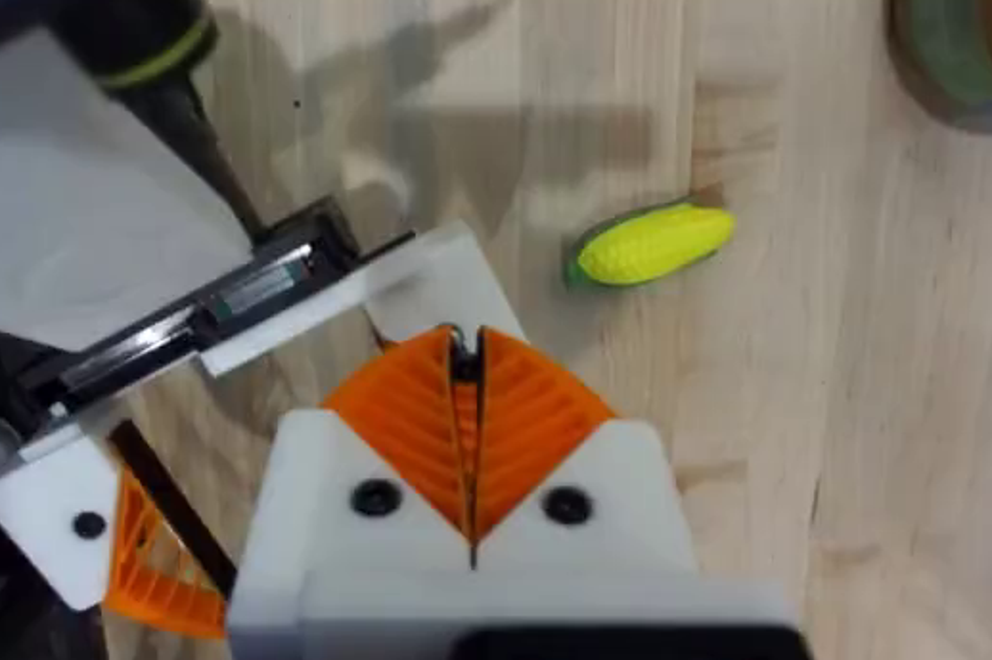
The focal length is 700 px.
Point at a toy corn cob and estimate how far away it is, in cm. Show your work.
Pixel: (653, 243)
Edges: (563, 272), (732, 216)
Size in pixels = √((732 − 563)² + (272 − 216)²) = 178 px
Real size ≈ 9.1 cm
Distance = focal length × real size ÷ size in pixels = 700 × 9.1 ÷ 178 = 35.8 cm
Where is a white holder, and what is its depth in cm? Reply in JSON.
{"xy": [428, 276], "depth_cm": 21.0}
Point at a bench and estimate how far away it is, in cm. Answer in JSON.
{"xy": [906, 410], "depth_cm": 41.5}
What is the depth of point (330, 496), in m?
0.12
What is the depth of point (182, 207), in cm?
15.8
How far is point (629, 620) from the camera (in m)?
0.10
